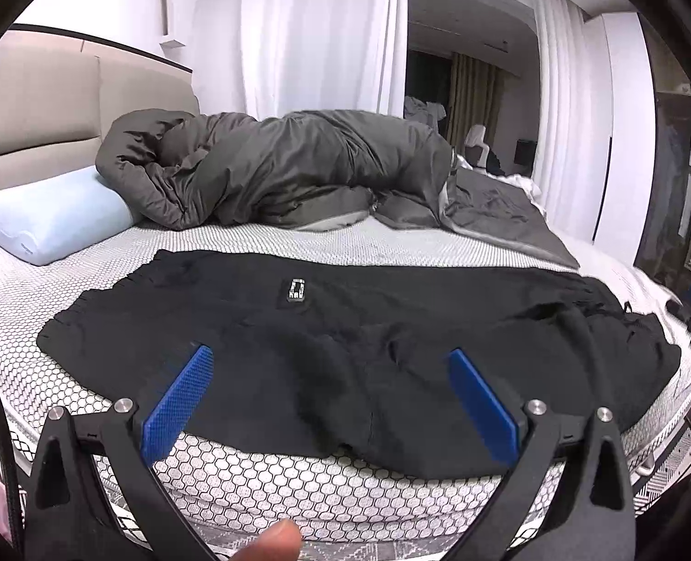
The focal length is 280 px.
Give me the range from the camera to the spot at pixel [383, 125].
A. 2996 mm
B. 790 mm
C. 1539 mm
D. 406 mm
B
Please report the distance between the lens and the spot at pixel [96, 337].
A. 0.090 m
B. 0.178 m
B
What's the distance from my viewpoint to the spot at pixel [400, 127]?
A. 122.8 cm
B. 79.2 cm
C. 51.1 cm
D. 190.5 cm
B
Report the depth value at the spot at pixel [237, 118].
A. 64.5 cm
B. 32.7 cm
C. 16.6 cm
A
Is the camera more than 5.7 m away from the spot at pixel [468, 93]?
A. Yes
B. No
B
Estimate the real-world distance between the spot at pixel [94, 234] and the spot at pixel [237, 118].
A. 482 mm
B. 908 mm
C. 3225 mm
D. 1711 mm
A
